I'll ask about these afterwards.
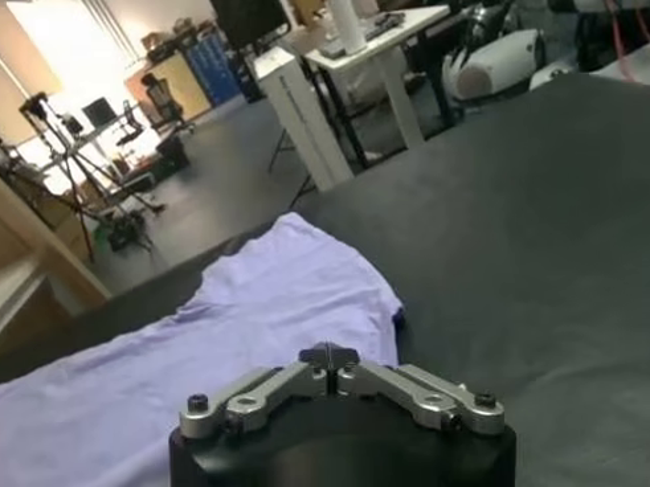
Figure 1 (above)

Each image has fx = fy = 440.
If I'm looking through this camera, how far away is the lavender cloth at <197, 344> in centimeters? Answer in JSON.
{"estimate_cm": 43.9}
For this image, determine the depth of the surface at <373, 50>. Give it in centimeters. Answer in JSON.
{"estimate_cm": 122.3}
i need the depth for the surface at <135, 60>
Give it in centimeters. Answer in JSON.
{"estimate_cm": 599.2}
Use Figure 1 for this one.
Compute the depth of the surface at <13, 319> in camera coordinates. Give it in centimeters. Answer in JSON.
{"estimate_cm": 104.9}
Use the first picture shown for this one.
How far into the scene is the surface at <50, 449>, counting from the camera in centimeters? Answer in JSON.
{"estimate_cm": 40.7}
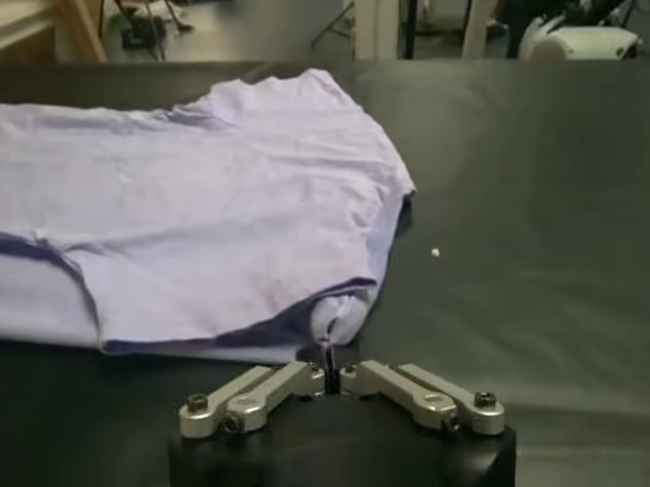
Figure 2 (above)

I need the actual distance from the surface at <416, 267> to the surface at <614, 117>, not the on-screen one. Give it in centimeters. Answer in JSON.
{"estimate_cm": 30.5}
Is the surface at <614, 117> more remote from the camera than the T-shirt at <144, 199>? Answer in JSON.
{"estimate": true}
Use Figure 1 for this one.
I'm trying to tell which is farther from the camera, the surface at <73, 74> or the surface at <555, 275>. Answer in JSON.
{"estimate": "surface at <73, 74>"}
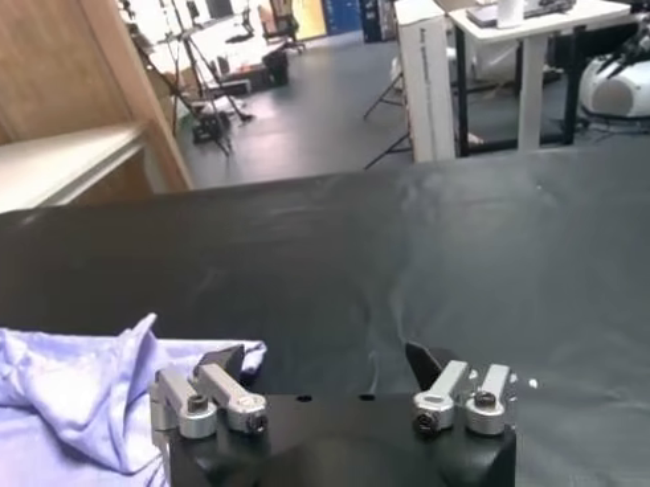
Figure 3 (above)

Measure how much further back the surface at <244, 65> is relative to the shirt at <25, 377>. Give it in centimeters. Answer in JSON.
{"estimate_cm": 491.1}
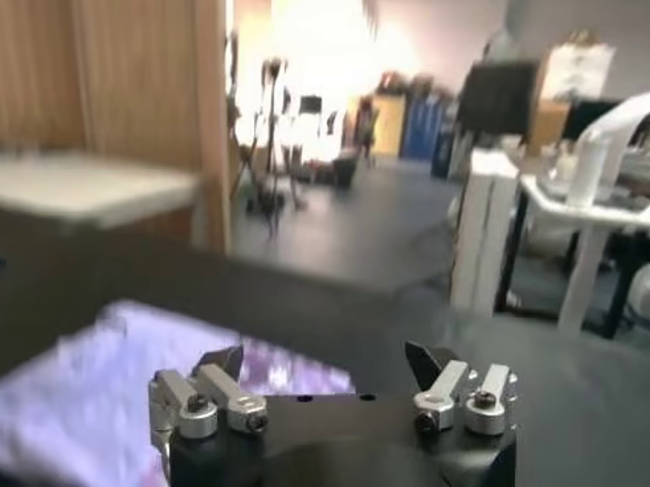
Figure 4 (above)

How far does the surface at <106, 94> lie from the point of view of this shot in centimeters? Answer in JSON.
{"estimate_cm": 165.5}
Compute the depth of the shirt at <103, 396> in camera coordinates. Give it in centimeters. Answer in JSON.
{"estimate_cm": 33.5}
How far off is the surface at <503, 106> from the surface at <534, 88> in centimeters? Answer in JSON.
{"estimate_cm": 13.5}
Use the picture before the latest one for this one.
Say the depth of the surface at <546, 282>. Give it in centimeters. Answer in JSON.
{"estimate_cm": 38.2}
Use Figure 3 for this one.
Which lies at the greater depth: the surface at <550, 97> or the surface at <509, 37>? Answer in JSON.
{"estimate": "surface at <550, 97>"}
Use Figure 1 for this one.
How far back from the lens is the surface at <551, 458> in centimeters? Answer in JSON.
{"estimate_cm": 22.3}
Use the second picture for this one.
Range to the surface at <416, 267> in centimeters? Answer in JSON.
{"estimate_cm": 28.7}
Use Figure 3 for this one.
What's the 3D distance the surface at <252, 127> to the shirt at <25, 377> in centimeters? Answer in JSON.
{"estimate_cm": 371.4}
